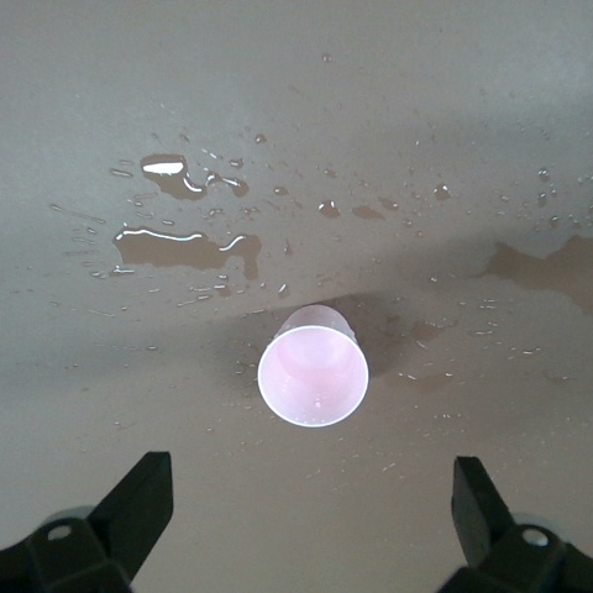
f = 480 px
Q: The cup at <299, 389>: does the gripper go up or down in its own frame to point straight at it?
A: down
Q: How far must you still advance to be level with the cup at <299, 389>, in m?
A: approx. 0.21m
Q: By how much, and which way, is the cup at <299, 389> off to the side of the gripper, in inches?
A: 1in to the left
